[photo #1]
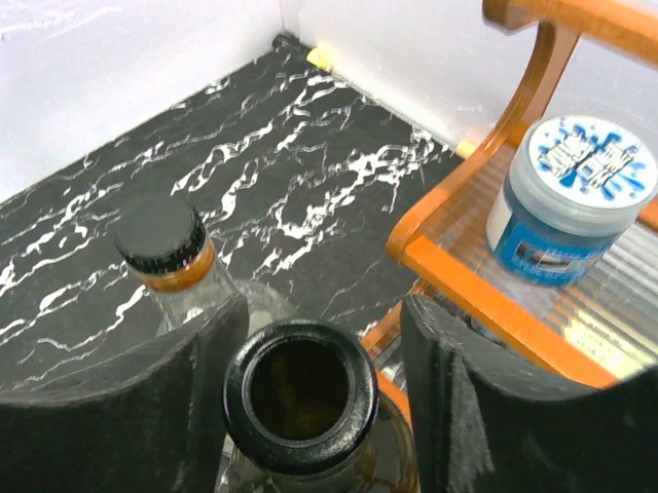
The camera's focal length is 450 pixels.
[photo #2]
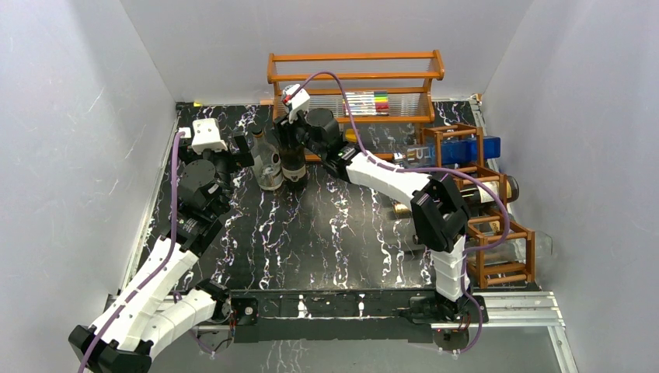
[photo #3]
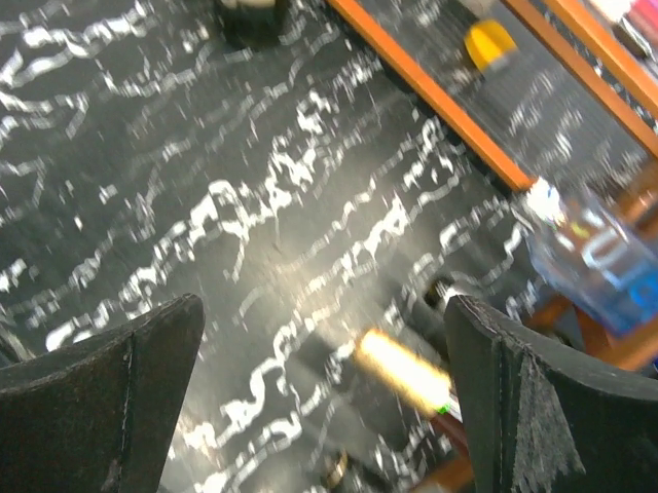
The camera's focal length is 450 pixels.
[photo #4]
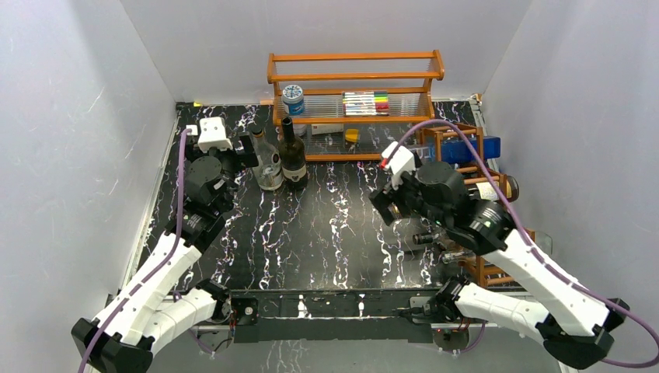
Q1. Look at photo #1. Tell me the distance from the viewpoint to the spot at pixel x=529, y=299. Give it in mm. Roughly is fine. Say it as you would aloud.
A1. two hundred forty-one millimetres

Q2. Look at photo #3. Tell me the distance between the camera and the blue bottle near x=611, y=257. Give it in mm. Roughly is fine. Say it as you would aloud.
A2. two hundred eighty-five millimetres

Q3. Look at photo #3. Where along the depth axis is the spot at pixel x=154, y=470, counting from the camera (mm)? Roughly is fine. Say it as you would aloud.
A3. one hundred thirteen millimetres

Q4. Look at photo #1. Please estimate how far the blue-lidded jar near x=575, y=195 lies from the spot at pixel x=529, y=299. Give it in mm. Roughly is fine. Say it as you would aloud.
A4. seventy-one millimetres

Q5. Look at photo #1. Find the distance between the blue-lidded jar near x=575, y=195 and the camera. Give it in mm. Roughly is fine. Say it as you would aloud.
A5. one hundred ninety-two millimetres

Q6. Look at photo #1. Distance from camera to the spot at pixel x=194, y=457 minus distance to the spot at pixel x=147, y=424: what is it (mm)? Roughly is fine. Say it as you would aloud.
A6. twenty-two millimetres

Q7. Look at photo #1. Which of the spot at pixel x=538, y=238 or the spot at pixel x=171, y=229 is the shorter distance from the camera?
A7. the spot at pixel x=171, y=229

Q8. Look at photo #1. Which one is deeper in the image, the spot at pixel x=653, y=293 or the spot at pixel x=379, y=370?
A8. the spot at pixel x=379, y=370

